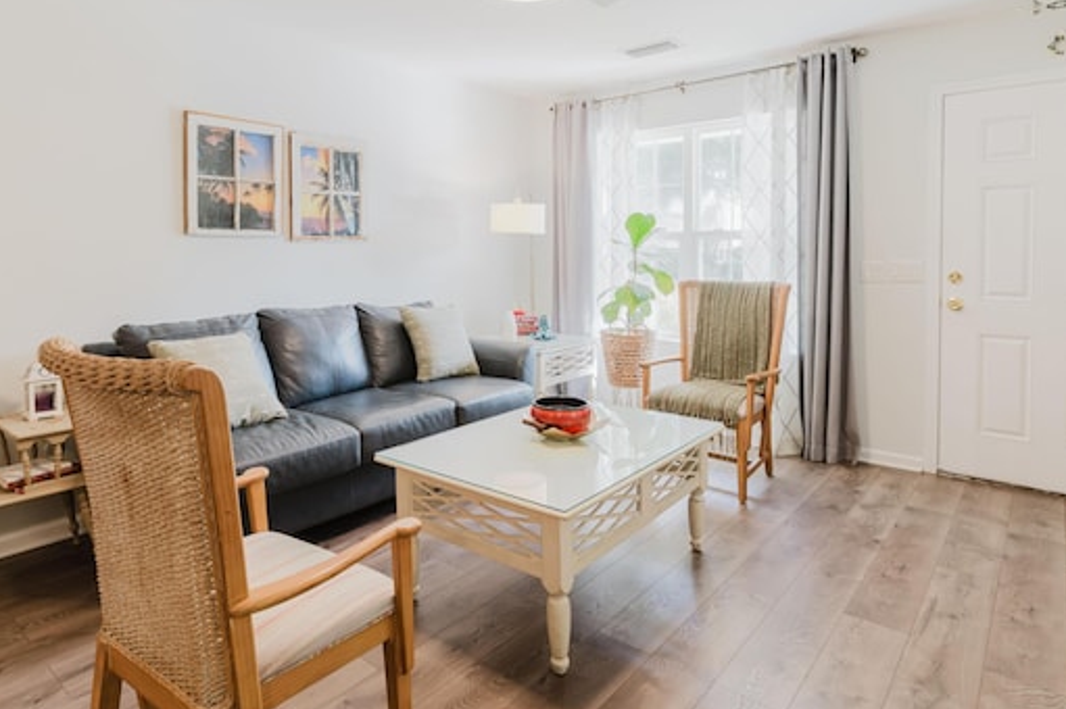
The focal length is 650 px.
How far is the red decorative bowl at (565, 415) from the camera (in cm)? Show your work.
Edges: (530, 406), (592, 421)
True size ~ 23.4 cm
Apparent size = sqrt((592 - 530)**2 + (421 - 406)**2) = 64 px
Depth = focal length * true size / apparent size = 650 * 23.4 / 64 = 237.7 cm
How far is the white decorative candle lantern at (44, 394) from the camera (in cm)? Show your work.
Edges: (35, 360), (35, 420)
True size ~ 22.4 cm
Apparent size = 420 - 360 = 60 px
Depth = focal length * true size / apparent size = 650 * 22.4 / 60 = 242.7 cm
